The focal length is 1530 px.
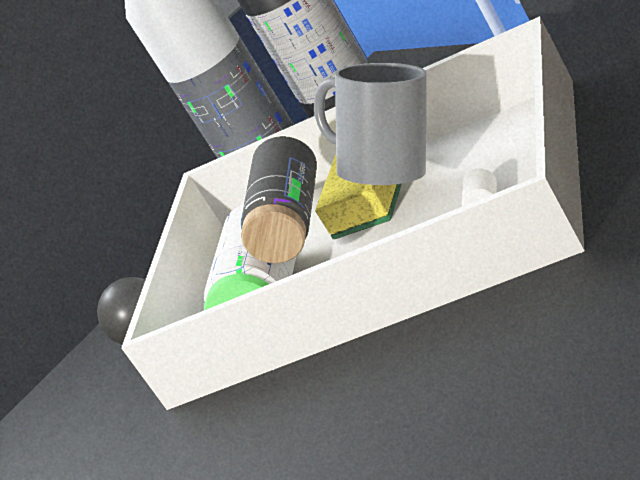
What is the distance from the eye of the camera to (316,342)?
130.3 cm

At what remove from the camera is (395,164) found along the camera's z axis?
1372mm

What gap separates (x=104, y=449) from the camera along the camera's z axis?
136.1 centimetres

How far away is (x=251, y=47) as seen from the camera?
3.262m

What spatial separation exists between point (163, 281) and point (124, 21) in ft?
2.104

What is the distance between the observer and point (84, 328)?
195.9 centimetres

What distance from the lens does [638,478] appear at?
3.214 feet

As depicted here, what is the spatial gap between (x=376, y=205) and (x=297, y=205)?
0.358 ft

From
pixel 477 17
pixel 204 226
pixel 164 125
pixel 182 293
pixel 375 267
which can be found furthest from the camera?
pixel 477 17

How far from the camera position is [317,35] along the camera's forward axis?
1610 mm

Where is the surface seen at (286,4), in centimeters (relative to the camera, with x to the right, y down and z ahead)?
(-3.5, -24.5, 158.9)

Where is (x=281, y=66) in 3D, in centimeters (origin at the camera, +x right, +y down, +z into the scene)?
(-4.1, -18.6, 164.2)

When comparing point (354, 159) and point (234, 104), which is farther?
point (234, 104)

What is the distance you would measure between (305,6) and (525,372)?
0.599m

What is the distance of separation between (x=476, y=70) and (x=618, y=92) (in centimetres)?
14.2

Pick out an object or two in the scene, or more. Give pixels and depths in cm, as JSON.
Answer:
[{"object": "mug", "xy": [377, 122], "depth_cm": 135.8}, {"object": "cylinder", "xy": [478, 186], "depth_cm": 133.1}]

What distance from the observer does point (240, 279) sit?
4.371 feet

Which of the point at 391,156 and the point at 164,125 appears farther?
the point at 164,125
